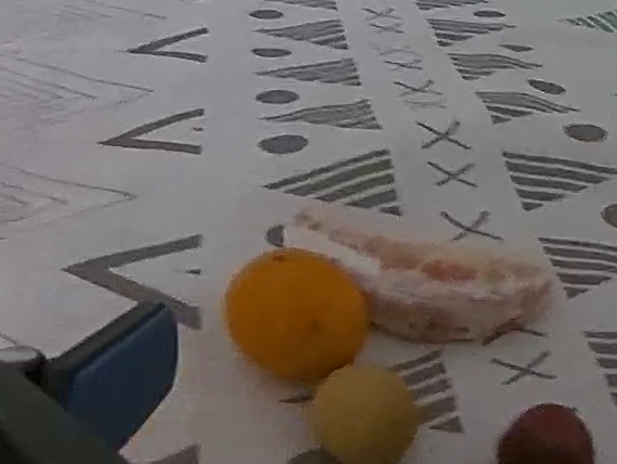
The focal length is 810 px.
**Question:** How far from the camera would you say the small dark red fruit is? (Unit: m) Round it. Format: JSON
**Answer:** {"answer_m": 0.18}

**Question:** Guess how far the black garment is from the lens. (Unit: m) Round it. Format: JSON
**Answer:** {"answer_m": null}

**Question:** Point to the peeled citrus segment. Format: JSON
**Answer:** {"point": [432, 285]}

**Question:** Give a pixel on a small yellow fruit, and its distance along the optical axis in m. Format: JSON
**Answer:** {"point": [362, 415], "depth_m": 0.18}

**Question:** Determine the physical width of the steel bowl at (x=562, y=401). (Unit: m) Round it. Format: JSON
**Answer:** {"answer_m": null}

